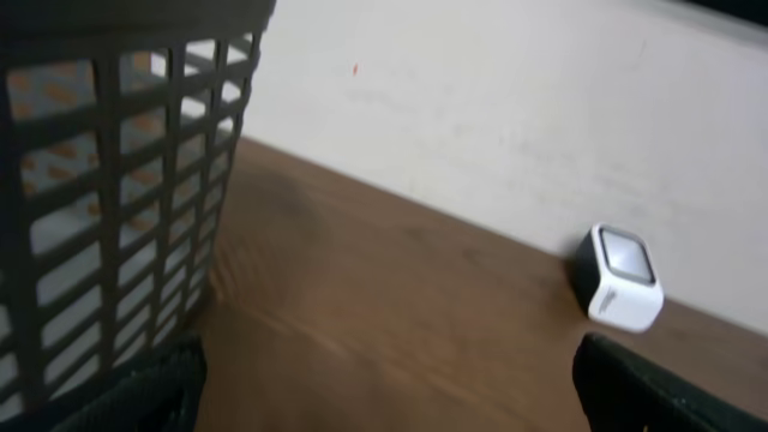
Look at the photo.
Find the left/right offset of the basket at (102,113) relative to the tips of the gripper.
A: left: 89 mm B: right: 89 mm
A
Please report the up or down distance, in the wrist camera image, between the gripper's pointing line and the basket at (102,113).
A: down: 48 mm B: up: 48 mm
B
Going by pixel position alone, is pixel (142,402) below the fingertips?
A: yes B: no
A
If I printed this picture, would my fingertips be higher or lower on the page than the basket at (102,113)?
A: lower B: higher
A
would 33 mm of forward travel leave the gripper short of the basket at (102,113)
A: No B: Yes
B
